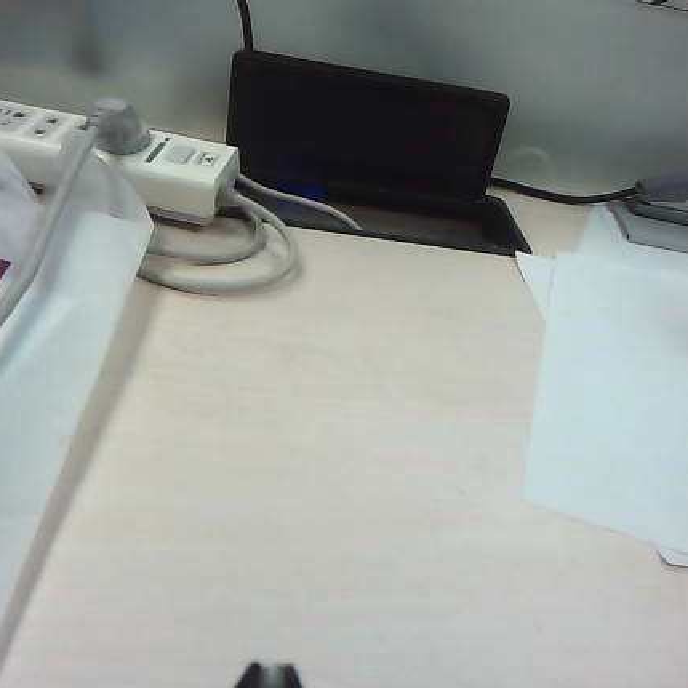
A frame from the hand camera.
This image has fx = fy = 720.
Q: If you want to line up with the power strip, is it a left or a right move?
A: left
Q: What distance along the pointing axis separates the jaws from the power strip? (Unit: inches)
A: 16.3
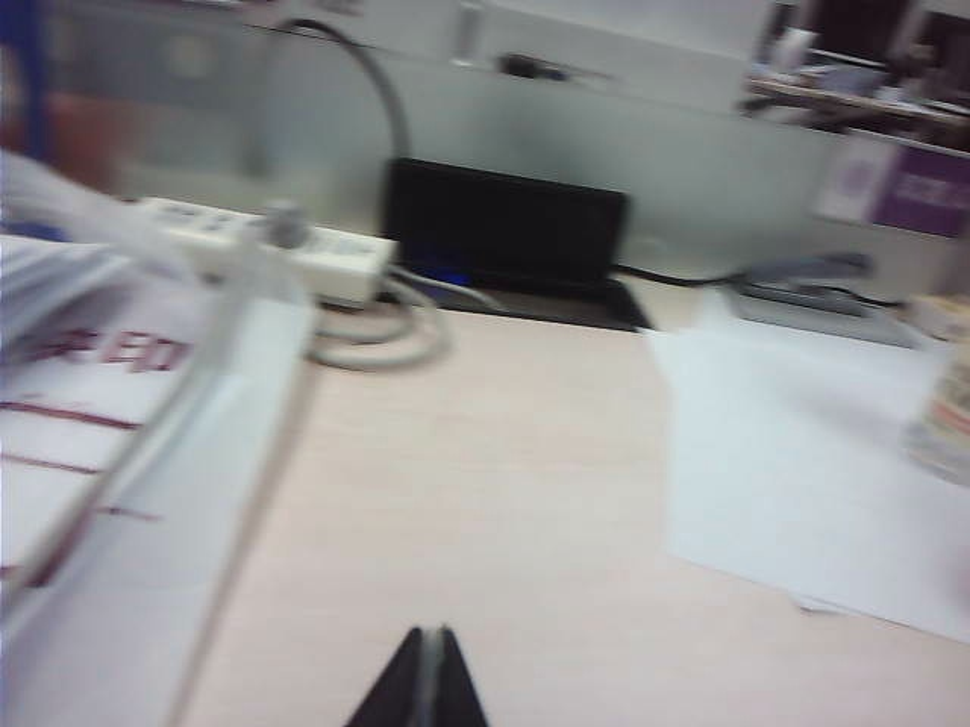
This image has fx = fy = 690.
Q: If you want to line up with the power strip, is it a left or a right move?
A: left
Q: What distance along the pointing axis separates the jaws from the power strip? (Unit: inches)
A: 15.8
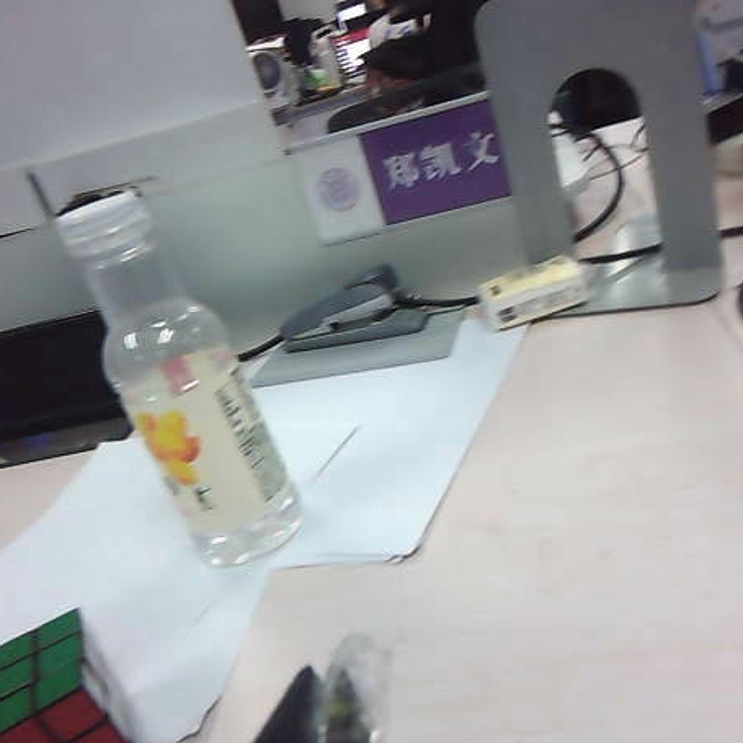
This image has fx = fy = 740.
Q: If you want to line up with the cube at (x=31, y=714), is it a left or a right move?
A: left
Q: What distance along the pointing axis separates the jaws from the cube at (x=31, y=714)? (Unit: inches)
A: 4.1
